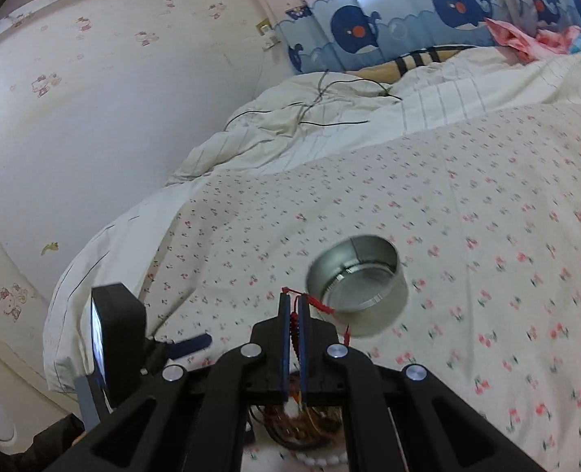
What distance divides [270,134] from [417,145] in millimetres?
582

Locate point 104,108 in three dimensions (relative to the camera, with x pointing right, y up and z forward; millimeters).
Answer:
(-687, 474, 643)

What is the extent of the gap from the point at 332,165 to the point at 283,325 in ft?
1.690

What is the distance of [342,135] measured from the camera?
2.131 feet

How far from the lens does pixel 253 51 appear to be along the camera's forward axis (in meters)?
1.000

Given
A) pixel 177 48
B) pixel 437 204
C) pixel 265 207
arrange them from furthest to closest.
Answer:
pixel 177 48
pixel 265 207
pixel 437 204

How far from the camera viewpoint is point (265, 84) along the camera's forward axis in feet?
3.586

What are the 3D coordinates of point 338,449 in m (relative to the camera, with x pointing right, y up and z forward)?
(0.037, -0.168, 0.141)

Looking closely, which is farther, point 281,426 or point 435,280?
point 435,280

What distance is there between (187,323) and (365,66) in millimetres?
1116

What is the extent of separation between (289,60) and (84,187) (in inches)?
39.97

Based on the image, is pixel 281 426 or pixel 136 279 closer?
pixel 281 426

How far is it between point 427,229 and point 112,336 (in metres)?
0.325

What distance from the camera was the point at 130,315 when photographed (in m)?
0.115

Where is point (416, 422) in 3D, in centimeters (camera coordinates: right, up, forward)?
(3.4, -5.0, 4.7)

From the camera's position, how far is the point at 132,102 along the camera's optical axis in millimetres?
728

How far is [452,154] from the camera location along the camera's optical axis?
34.5 centimetres

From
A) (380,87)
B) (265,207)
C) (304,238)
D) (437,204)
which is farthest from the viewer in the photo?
(380,87)

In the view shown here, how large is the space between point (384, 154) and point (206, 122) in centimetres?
82.0

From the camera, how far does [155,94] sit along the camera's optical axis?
0.798 metres

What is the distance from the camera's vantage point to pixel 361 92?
2.699 feet

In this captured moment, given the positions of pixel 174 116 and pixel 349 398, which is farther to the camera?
pixel 174 116

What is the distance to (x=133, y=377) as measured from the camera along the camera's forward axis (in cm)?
10.9
